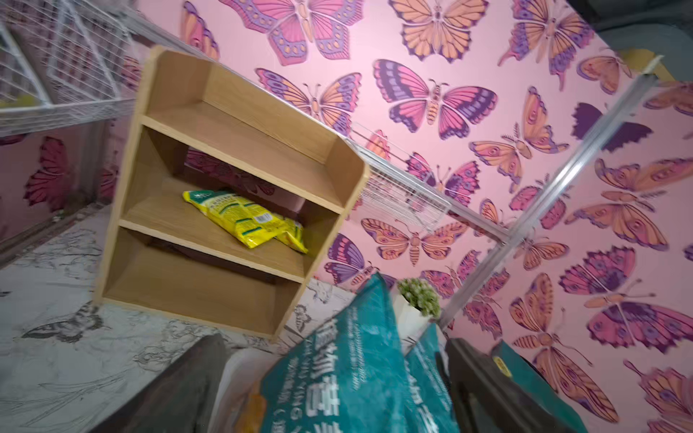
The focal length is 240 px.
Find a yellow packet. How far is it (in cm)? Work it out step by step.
Position in the image: (242, 217)
Opposite edges: (202, 190), (272, 238)
Span in the image = √((272 − 202)² + (238 − 190)²) = 85 px
Actual span ≈ 16.4 cm
Distance = focal length × actual span / span in the image = 240 × 16.4 / 85 = 46.3 cm
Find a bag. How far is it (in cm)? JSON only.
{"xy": [335, 386], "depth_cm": 21.9}
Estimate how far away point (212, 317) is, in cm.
47.4
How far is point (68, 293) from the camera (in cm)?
39.8
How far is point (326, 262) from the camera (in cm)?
80.9
